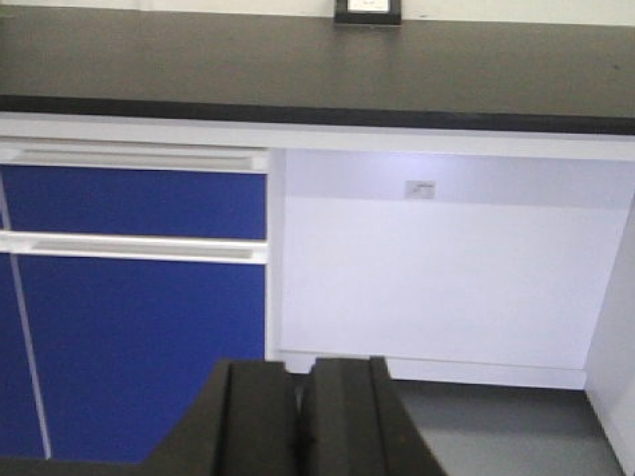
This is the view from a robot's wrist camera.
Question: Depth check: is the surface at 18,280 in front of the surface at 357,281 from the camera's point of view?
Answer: yes

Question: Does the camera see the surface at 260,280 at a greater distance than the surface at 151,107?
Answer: yes

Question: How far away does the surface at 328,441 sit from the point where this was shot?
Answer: 3.6 inches

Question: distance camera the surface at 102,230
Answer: 38.5 inches

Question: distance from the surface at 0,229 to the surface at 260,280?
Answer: 15.5 inches

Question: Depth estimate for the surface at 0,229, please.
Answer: 38.5 inches

